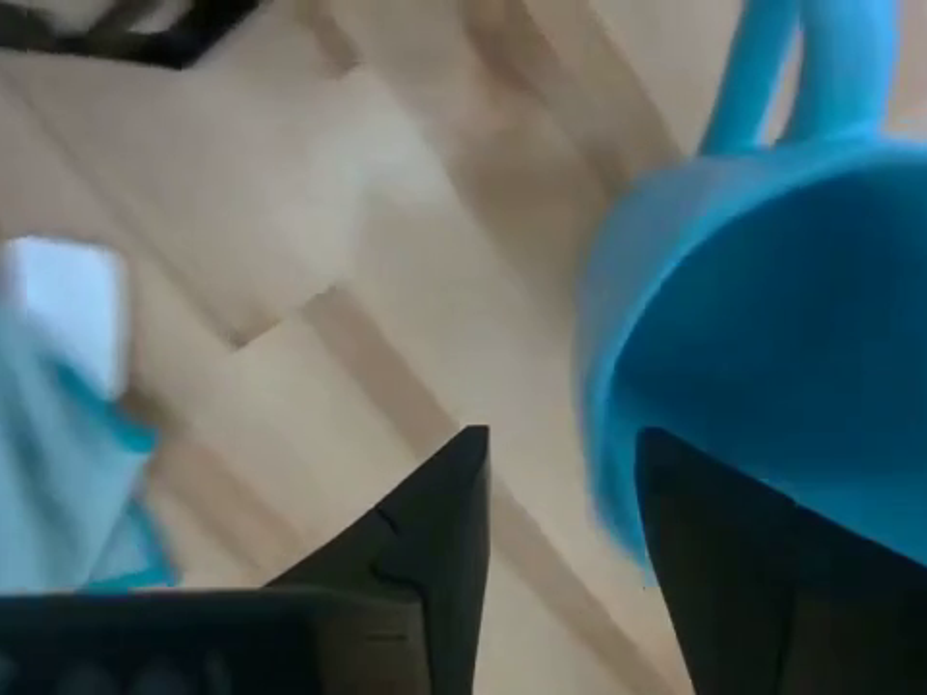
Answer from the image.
Towing the handle seen at (x=837, y=55) and the light blue mug seen at (x=858, y=311) away from the lens together, is the handle seen at (x=837, y=55) the trailing one?
yes
If the photo were a map with north at the top, would the handle seen at (x=837, y=55) be south of the light blue mug seen at (x=858, y=311)?
no
